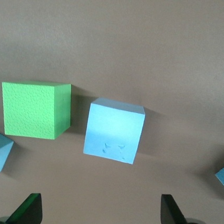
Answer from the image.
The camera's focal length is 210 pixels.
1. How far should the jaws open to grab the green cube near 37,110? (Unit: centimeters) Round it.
approximately 8 cm
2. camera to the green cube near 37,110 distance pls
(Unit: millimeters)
approximately 227 mm
